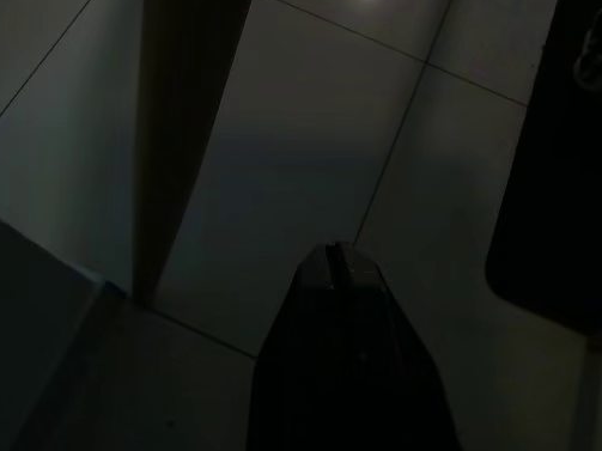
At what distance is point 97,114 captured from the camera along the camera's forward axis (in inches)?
32.17

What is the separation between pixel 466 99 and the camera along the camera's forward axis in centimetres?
90.0

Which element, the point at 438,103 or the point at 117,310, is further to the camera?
the point at 438,103

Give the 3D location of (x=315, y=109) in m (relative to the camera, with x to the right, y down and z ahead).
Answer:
(0.026, -0.209, 0.861)

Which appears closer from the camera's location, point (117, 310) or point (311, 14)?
point (117, 310)

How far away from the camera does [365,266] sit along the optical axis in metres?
0.090

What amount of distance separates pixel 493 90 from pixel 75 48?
0.778 m

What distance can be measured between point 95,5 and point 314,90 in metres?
0.440

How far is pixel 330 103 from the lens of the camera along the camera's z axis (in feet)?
2.846

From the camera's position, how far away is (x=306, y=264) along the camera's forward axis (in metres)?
0.094

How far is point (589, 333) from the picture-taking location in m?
0.800

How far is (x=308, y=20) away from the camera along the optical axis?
0.917 metres

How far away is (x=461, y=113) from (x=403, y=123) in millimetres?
116

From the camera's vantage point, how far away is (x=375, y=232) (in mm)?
808

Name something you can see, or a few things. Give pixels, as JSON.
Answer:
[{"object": "worktop leg", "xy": [195, 96]}]

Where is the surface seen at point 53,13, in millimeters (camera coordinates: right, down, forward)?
(-455, -389, 865)

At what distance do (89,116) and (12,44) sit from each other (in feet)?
0.670

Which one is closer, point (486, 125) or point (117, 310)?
point (117, 310)
